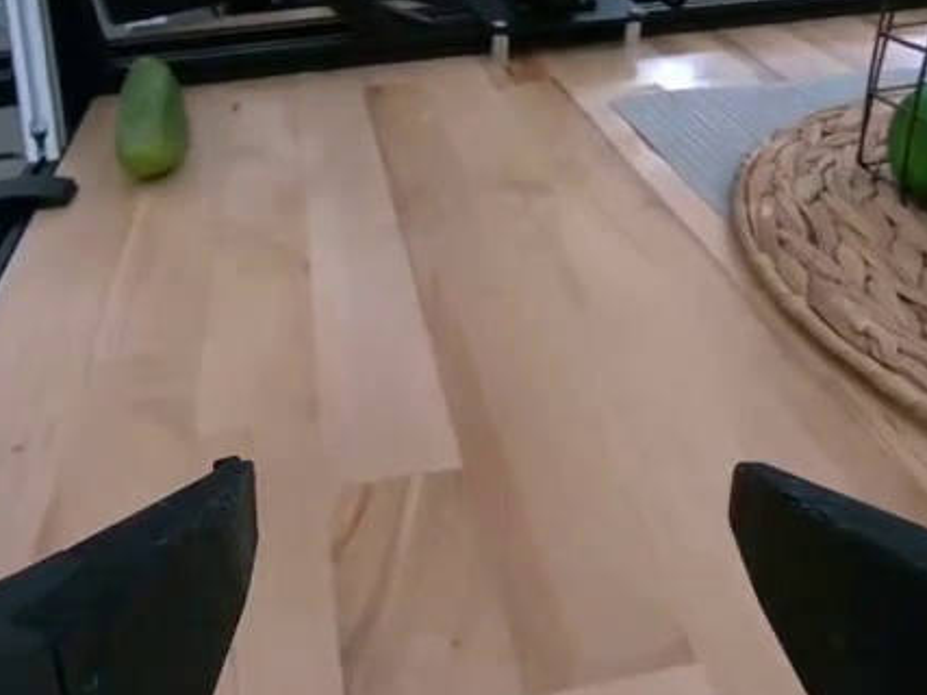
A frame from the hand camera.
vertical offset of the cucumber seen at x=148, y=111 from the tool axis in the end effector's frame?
up 2.0in
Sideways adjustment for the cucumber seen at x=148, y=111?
left 7.3in
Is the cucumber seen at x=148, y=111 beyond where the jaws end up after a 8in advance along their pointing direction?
yes
